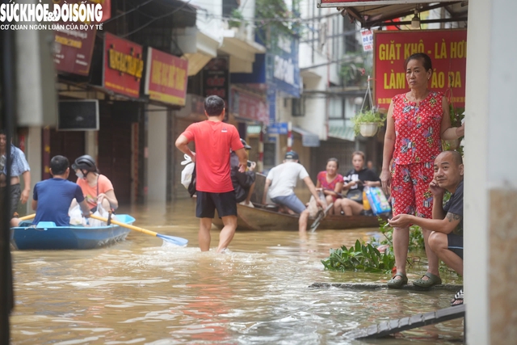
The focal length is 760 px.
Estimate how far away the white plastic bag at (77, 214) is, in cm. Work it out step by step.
Opposite edges: (78, 203), (78, 225)
True size: about 28.9 cm
Size in the image = 225 - 203 = 22 px
Depth = focal length * true size / size in the image = 760 * 28.9 / 22 = 998.4 cm
